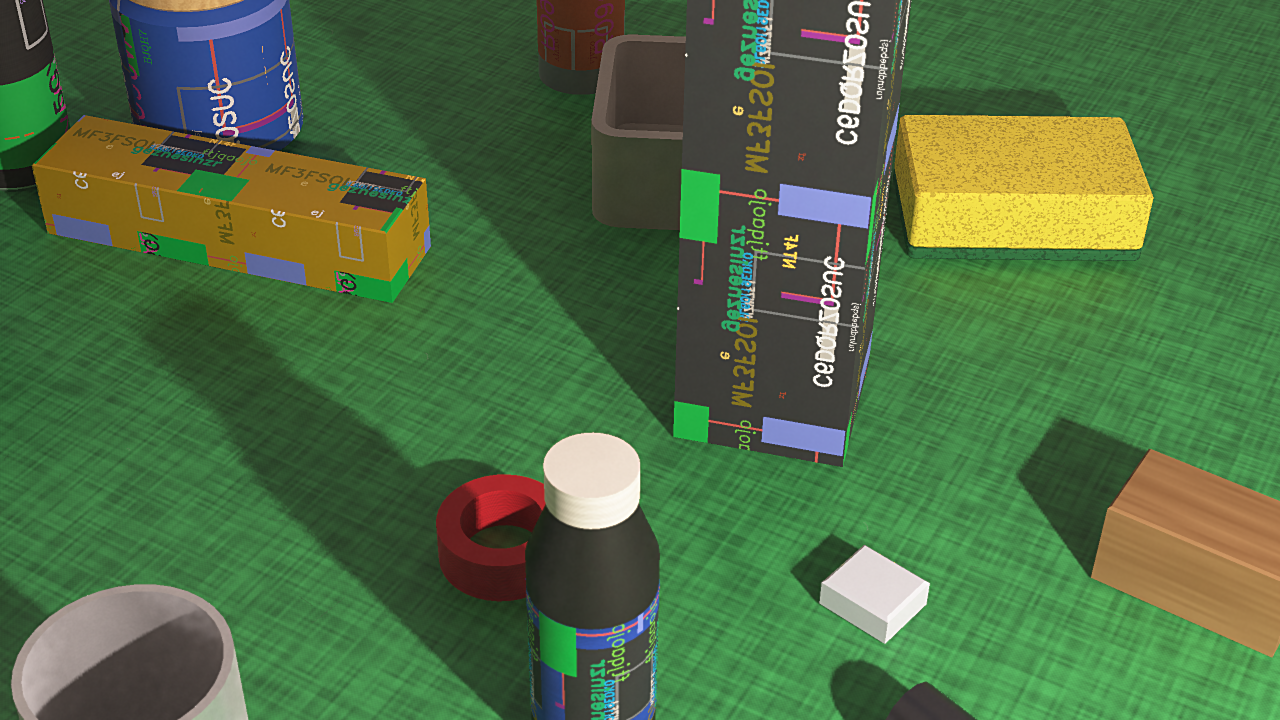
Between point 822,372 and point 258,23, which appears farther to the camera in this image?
point 258,23

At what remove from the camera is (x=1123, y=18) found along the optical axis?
1.05 m

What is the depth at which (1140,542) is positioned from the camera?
0.68 m

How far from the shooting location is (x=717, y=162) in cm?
67.5

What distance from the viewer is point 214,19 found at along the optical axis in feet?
2.82

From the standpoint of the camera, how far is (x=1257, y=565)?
65.8 centimetres

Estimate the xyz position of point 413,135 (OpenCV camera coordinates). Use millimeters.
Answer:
(-118, -116, 946)

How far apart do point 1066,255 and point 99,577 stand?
461 mm

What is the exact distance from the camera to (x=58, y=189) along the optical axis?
85.4 centimetres

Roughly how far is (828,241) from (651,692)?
0.18 metres

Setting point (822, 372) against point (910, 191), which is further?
point (910, 191)

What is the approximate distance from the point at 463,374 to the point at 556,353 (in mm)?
43

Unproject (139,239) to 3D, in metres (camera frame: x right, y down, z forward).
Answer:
(-0.235, -0.057, 0.858)

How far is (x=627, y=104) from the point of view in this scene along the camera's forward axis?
0.94 metres

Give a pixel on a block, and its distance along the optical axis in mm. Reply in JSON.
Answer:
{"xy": [874, 593], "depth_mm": 679}

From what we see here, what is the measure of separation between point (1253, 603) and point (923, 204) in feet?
0.85

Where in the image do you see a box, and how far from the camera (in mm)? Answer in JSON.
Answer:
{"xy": [235, 207], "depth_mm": 827}

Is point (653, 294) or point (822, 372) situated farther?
point (653, 294)

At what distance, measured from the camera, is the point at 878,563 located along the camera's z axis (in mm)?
691
